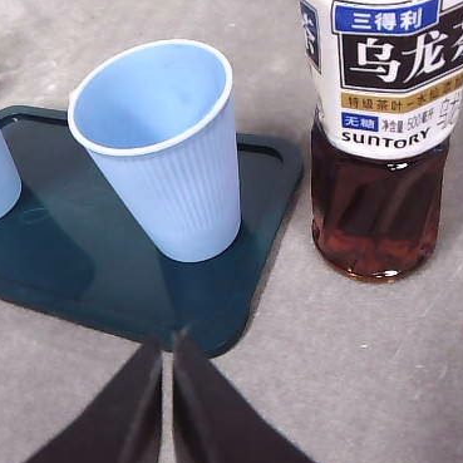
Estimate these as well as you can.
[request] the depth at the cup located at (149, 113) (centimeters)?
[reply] The camera is 32.3 centimeters from the cup located at (149, 113).
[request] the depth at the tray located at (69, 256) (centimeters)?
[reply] The camera is 36.4 centimeters from the tray located at (69, 256).
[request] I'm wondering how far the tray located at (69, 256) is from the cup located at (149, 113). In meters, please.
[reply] About 0.108 meters, straight-line.
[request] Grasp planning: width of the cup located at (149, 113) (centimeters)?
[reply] Close to 7.2 centimeters.
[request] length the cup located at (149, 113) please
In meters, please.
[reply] It's about 0.117 meters long.
